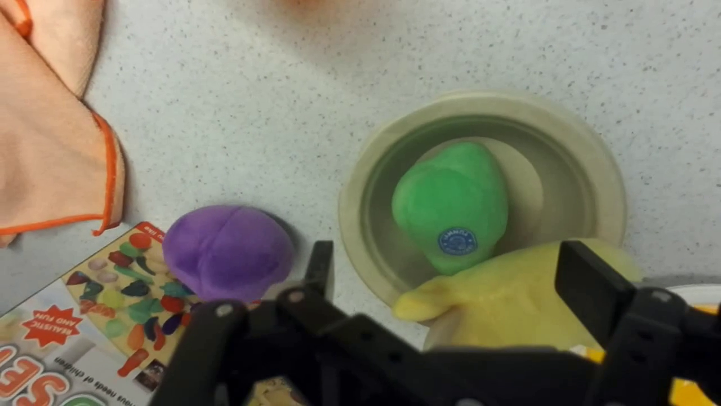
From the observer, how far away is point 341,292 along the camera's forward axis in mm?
320

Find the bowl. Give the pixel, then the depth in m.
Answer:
(610,197), 0.207 m

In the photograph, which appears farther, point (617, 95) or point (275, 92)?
point (275, 92)

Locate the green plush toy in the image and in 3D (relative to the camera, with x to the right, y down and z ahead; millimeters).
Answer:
(450, 197), at (43, -3, 202)

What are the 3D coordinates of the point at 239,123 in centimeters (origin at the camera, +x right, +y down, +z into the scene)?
(-8.3, -5.4, 27.9)

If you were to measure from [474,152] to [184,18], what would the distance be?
0.20 meters

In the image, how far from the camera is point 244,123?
0.28m

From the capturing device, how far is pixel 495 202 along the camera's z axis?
0.20 m

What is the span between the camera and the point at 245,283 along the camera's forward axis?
25.2 cm

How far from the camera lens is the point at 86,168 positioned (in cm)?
31.4

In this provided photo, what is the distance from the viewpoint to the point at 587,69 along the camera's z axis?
0.22 meters

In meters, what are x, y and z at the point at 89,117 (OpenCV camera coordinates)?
(-0.195, -0.062, 0.295)

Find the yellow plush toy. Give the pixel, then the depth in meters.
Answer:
(518, 298), 0.176 meters

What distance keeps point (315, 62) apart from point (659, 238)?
0.23 m

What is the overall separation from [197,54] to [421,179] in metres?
0.17

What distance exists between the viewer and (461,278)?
0.627ft

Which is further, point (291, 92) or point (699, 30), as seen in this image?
point (291, 92)

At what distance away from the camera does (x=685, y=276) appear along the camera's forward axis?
0.25 metres

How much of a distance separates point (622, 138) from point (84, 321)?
1.086 feet

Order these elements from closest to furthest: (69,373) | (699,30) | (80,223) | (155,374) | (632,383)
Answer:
(632,383)
(699,30)
(69,373)
(155,374)
(80,223)
